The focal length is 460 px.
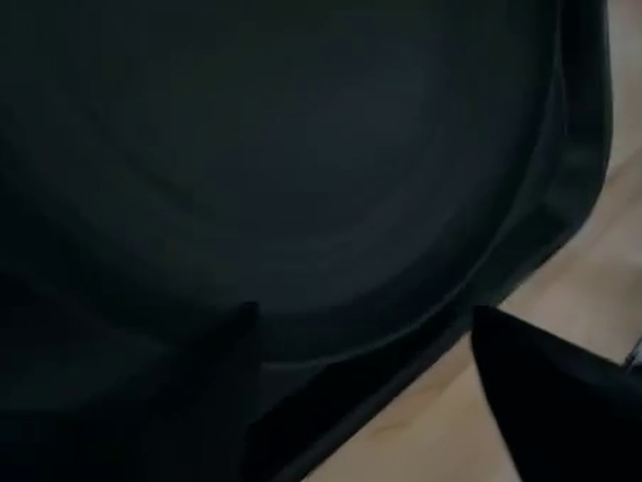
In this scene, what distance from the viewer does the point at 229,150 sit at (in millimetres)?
147

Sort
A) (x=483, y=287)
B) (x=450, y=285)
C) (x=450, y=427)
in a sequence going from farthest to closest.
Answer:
(x=450, y=427) → (x=483, y=287) → (x=450, y=285)

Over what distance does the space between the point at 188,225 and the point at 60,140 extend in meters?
0.040

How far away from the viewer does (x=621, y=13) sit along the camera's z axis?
32.2 centimetres

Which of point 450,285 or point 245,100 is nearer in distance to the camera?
point 245,100

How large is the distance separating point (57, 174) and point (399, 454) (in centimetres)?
22.3

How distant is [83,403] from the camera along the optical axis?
0.430 feet

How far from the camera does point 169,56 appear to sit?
0.430 ft

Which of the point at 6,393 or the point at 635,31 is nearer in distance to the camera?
the point at 6,393

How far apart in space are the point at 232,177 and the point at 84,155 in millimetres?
45

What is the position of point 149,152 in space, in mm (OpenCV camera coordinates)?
(-47, -24, 129)

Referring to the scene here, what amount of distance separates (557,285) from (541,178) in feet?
0.317

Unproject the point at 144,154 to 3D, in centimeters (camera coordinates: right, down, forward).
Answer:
(-4.9, -2.4, 12.8)

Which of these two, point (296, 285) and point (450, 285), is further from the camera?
point (450, 285)

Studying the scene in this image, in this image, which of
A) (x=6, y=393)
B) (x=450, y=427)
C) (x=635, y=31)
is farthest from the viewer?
(x=635, y=31)

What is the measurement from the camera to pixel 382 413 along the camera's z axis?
23.9cm

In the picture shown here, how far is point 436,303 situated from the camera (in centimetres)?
18.1

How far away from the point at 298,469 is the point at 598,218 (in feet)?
1.029

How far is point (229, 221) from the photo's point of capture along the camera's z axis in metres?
0.148

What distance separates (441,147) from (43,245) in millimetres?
155

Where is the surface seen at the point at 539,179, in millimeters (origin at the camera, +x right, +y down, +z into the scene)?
(133, -37, 278)

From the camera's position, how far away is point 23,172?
106 mm

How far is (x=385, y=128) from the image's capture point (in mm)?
187
